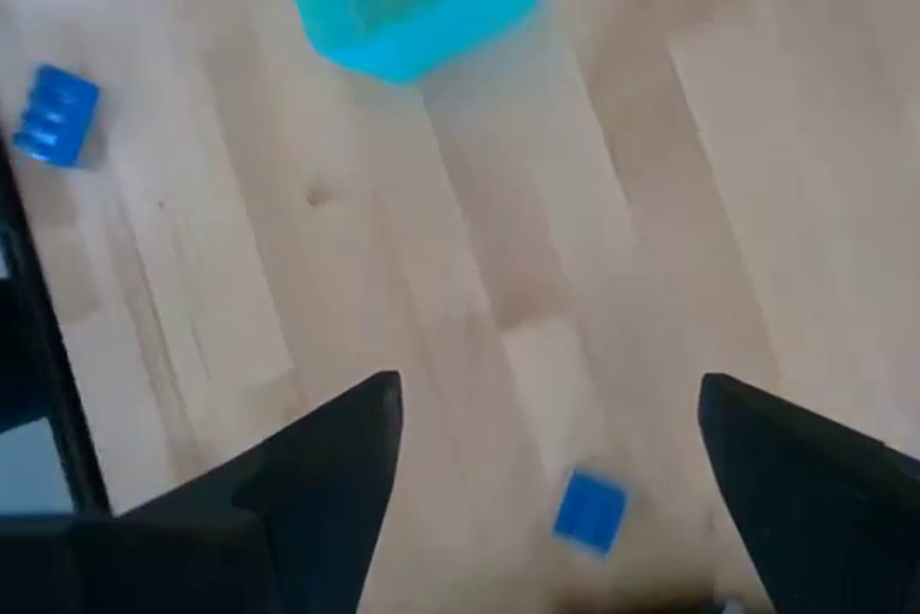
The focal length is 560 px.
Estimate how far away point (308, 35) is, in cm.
28.9
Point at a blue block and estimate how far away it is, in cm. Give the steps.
Pixel: (594, 501)
Edges: (581, 542), (602, 479)
Size in pixels = √((602 - 581)² + (542 - 479)²) = 66 px
Physical size ≈ 3.7 cm
Depth = focal length · physical size / size in pixels = 560 · 3.7 / 66 = 31.4 cm
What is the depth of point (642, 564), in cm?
32.2
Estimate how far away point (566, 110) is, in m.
0.32
